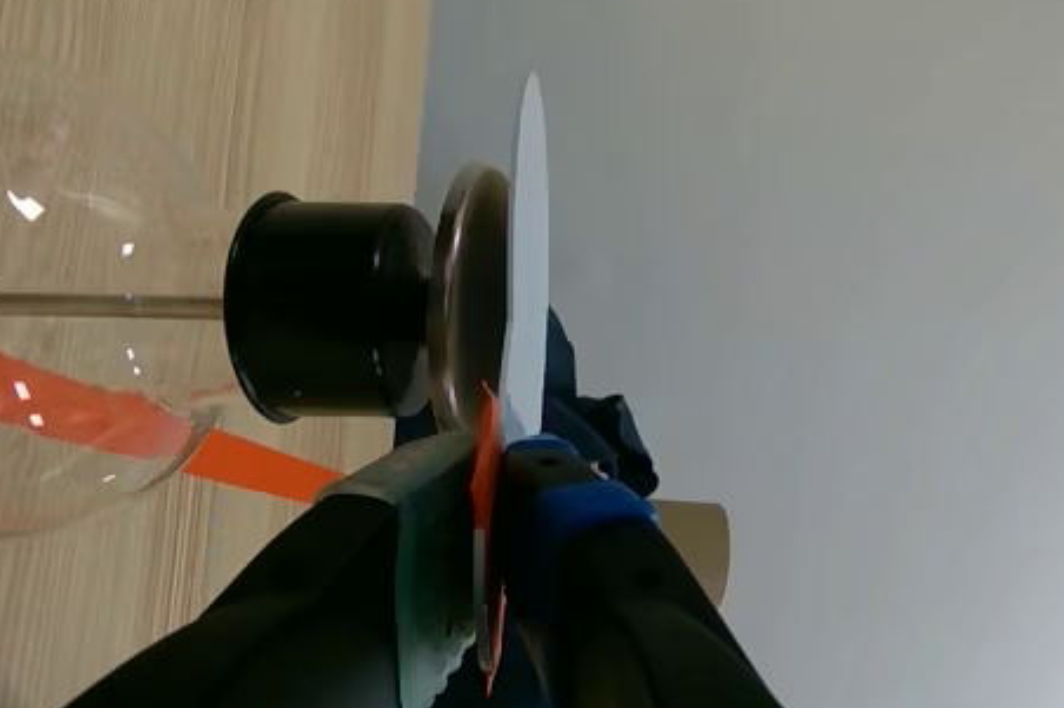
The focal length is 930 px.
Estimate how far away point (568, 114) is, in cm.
96.8
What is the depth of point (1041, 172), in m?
0.925
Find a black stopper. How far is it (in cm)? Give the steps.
Pixel: (323, 288)
Edges: (323, 414), (330, 202)
Size in pixels = √((330 - 323)² + (414 - 202)²) = 212 px
True size ≈ 3.4 cm
Depth = focal length · true size / size in pixels = 930 · 3.4 / 212 = 14.9 cm
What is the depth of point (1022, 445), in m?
1.078
